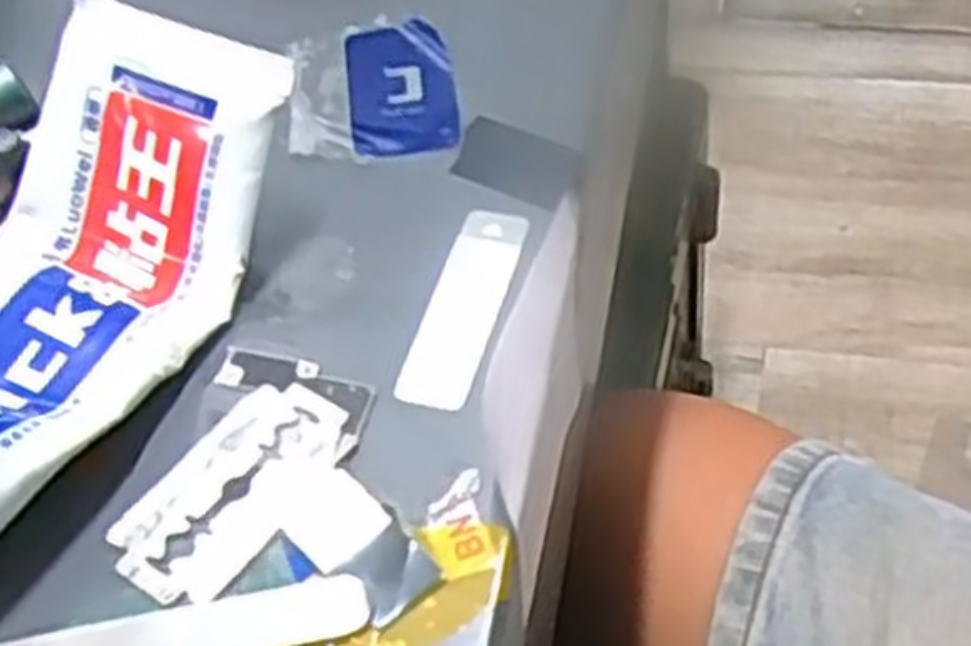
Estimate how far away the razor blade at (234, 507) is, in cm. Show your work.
Edges: (334, 386), (149, 598)
Real size ≈ 4.5 cm
Size in the image = √((334 − 149)² + (598 − 386)²) = 281 px
Focal length ≈ 1300 px
Distance = focal length × real size / size in the image = 1300 × 4.5 / 281 = 20.8 cm
